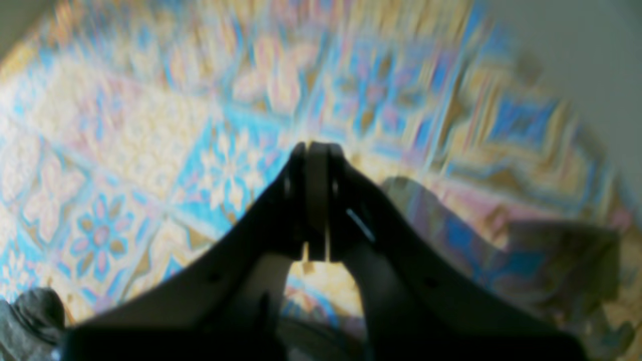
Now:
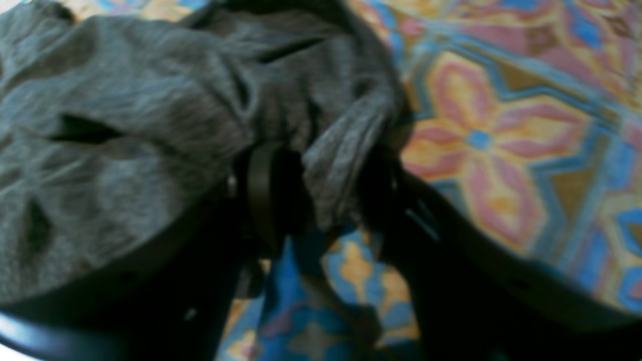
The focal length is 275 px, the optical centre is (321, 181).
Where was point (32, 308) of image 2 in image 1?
on the gripper
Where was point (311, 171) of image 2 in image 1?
moved
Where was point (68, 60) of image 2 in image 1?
out of view
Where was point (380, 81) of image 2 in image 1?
out of view
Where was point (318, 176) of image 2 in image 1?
moved
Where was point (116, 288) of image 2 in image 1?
on the gripper
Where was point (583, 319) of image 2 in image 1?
on the gripper
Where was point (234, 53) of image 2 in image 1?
out of view
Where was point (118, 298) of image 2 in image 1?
on the gripper
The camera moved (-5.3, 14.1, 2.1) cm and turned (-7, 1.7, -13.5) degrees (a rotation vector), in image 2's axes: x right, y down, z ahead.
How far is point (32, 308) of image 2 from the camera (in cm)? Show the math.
Same point in image 1: it moves with the camera, so can't triangulate
Estimated depth: about 4.5 cm
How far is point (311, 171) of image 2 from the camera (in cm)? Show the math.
Same point in image 1: it moved, so can't triangulate
Estimated depth: about 9.8 cm
